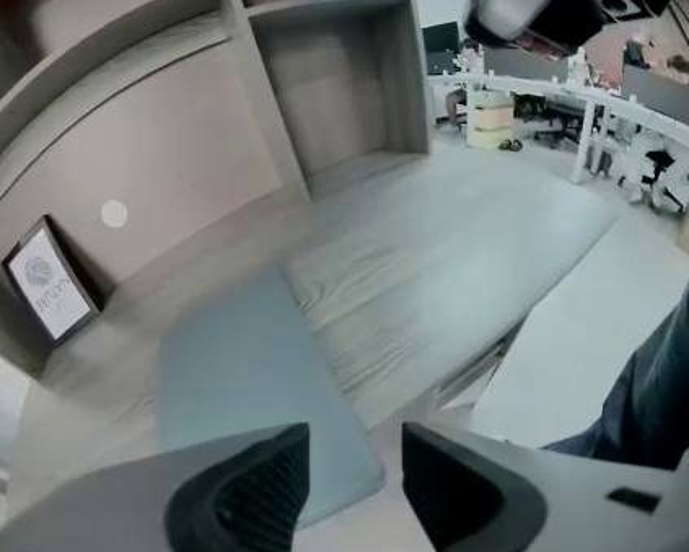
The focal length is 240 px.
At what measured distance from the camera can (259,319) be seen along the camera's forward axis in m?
0.216

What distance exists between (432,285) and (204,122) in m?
0.440

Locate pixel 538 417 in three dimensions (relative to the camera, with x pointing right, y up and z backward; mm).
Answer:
(686, -482, -631)

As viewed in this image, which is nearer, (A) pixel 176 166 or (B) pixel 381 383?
(B) pixel 381 383

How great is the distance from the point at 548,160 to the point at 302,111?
279.8cm

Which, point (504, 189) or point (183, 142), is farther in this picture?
point (183, 142)

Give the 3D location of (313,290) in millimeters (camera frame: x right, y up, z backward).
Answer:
(-30, -14, -236)

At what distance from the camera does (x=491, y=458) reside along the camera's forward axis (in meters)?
0.061

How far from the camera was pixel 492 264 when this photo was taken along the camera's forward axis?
20.5 centimetres

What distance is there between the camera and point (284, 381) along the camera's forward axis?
0.542 ft

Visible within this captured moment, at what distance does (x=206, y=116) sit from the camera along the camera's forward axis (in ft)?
1.164

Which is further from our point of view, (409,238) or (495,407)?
(495,407)

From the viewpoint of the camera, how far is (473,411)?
0.717 metres

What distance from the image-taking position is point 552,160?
1.974 metres

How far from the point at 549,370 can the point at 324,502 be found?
1.064 metres

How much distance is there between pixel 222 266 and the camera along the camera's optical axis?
31.7cm

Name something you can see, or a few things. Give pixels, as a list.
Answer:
- small framed card (48,279)

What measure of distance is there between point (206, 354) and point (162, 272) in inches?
10.05
